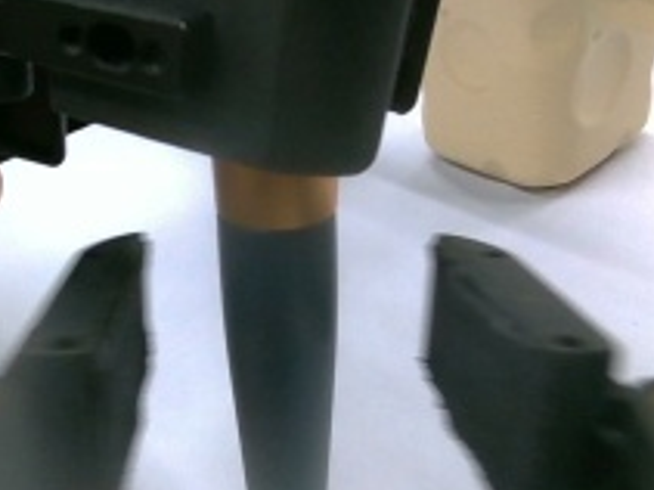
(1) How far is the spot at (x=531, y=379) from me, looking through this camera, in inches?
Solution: 3.5 in.
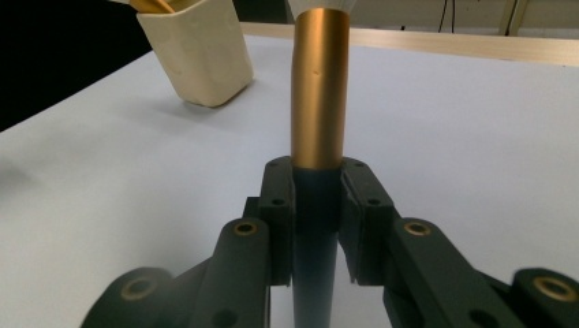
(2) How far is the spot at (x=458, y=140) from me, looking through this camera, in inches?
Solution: 9.2 in.
